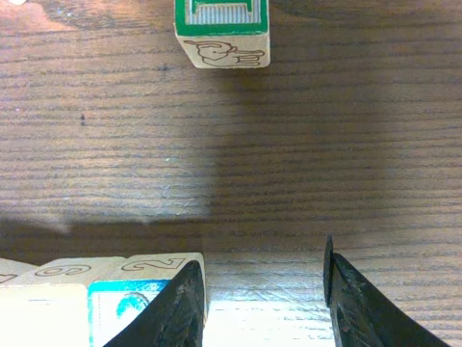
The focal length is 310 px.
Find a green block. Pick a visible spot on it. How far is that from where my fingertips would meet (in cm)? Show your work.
Where the fingertips would meet: pixel (257, 286), depth: about 9.5 cm
Green block: pixel (222, 28), depth: about 9.2 cm
Ahead = object depth - fingertip depth = 9.2 - 9.5 = -0.3 cm
Right of the fingertips: about -1.0 cm
Down from the fingertips: about -7.7 cm
Distance = sqrt(ahead^2 + right^2 + down^2) = sqrt((-0.3)^2 + (-1.0)^2 + (-7.7)^2) = 7.8 cm
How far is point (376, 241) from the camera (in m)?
0.12
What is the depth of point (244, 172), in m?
0.12
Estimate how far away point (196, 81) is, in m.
0.12
